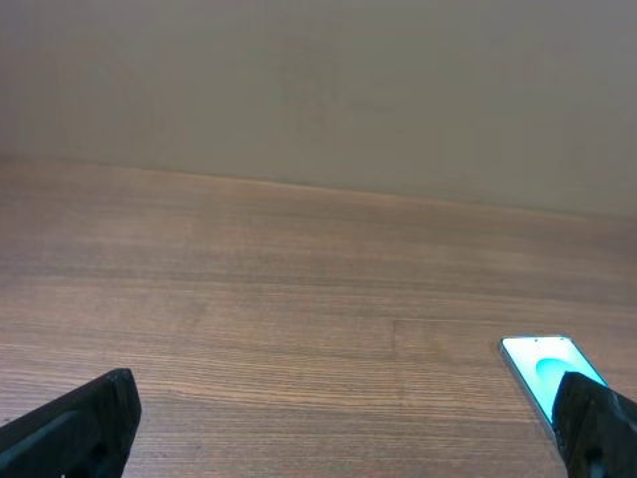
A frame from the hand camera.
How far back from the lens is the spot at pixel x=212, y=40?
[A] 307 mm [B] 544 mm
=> B
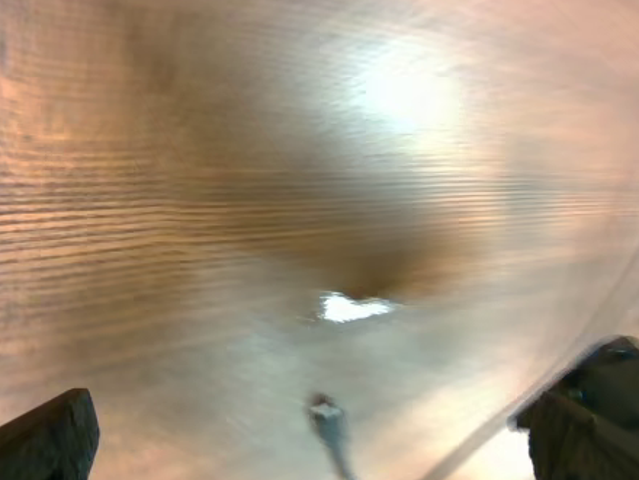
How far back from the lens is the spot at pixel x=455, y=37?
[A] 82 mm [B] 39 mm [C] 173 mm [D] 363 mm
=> C
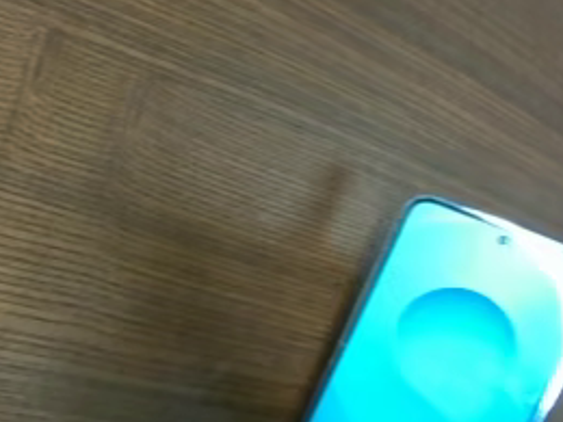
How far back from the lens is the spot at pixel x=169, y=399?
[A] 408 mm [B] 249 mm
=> B
